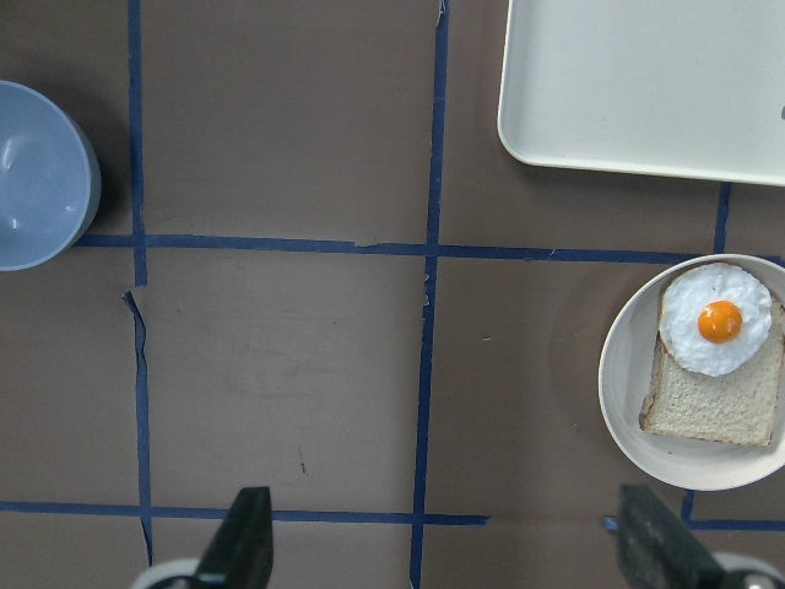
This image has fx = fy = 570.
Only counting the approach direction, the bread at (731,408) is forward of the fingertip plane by 31.6 cm.
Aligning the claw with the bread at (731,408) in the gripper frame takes 26.9 cm to the right and 7.2 cm down.
